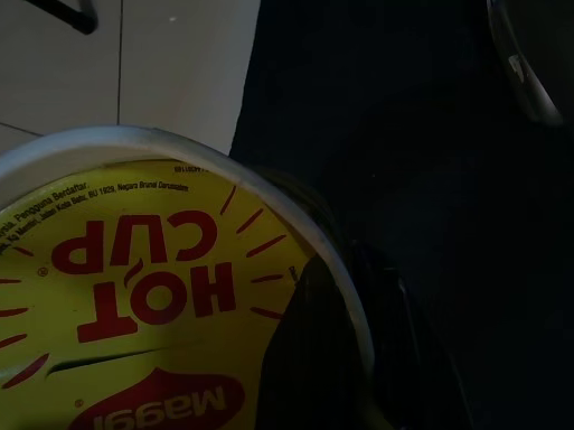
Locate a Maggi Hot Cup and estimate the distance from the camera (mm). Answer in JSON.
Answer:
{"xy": [123, 317], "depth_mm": 108}

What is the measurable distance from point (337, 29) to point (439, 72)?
0.080m

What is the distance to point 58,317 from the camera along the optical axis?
0.104 meters

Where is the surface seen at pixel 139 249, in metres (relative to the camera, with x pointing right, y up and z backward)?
(-0.034, -0.008, -0.107)

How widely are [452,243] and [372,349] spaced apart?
0.250m

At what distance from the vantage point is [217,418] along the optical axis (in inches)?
4.28

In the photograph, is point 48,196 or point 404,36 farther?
point 404,36

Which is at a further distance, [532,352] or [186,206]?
[532,352]

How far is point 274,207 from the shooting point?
0.085 meters

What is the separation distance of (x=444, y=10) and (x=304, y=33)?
0.333 feet

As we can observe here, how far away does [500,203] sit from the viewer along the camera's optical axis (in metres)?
0.299

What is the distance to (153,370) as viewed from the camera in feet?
0.357

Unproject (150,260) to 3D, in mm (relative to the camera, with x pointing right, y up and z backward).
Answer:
(-32, -10, -108)

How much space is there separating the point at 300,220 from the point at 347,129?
24.7cm

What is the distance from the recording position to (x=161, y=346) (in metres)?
0.110

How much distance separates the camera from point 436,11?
31.6 centimetres

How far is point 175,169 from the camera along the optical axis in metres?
0.102
